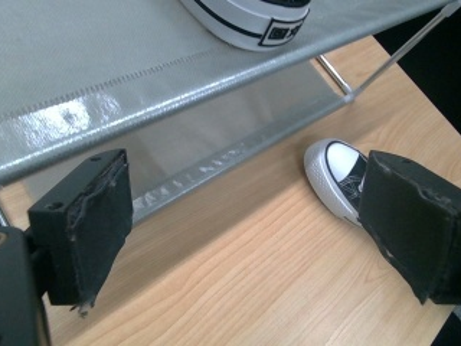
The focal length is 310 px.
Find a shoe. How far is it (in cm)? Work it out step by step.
Pixel: (334, 162)
Edge pixels: (330, 210), (337, 141)
Size in pixels = sqrt((337 - 330)**2 + (210 - 141)**2) = 69 px
Physical size ~ 8.7 cm
Distance from the camera = focal length * physical size / size in pixels = 310 * 8.7 / 69 = 39.1 cm
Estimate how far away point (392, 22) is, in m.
0.245
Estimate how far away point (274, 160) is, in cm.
39.7
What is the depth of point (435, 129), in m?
0.534
